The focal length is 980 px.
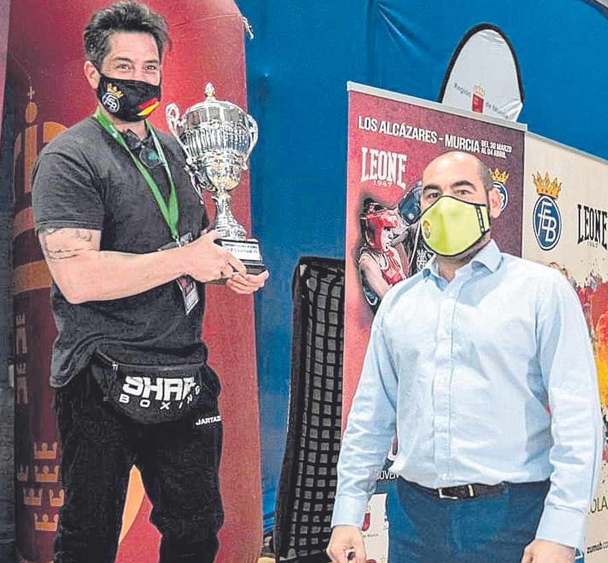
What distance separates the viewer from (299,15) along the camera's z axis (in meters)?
3.04

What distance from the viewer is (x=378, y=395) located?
2.25 metres

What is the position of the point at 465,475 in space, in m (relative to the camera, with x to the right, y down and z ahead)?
(0.35, 0.42, 2.12)

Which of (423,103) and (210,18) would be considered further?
(423,103)

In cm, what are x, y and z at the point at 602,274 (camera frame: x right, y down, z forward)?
(115, -3, 376)

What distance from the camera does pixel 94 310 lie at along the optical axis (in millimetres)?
2164

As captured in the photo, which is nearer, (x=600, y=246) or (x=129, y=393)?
(x=129, y=393)

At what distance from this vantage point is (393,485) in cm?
285

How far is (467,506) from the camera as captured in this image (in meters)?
2.10

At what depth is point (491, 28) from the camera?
3.94 m

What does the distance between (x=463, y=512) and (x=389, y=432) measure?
0.26 m

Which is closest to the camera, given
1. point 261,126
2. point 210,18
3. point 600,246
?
point 210,18

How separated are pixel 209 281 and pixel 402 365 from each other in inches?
19.8

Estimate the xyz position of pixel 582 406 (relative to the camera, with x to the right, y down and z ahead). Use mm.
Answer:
(564, 254, 1975)

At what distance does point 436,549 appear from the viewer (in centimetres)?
210

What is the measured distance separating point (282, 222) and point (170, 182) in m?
0.70

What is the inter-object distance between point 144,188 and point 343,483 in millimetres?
807

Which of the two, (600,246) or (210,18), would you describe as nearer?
(210,18)

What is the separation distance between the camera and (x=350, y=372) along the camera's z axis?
105 inches

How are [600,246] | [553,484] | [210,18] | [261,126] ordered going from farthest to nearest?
[600,246], [261,126], [210,18], [553,484]

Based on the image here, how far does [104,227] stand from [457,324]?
81cm

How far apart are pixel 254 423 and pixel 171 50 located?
0.95 m

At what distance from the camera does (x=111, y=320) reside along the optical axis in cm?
218
